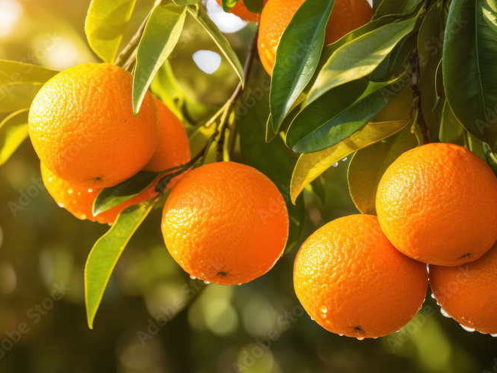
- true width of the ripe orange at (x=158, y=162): 6.5 cm
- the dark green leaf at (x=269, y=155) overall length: 11.3 cm
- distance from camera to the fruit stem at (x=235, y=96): 43.9 cm
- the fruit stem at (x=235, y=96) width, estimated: 0.4 cm
